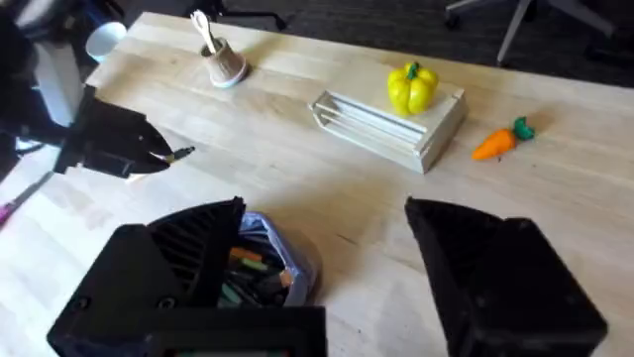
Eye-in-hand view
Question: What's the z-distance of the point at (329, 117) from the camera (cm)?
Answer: Estimated at 54.4 cm.

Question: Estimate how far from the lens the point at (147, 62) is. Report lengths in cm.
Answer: Its depth is about 83.4 cm.

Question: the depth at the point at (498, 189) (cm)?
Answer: Looks like 44.6 cm.

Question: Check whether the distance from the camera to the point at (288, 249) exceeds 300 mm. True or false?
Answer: true

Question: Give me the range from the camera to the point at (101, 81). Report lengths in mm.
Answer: Around 867 mm.

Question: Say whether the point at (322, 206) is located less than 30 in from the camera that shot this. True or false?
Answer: true

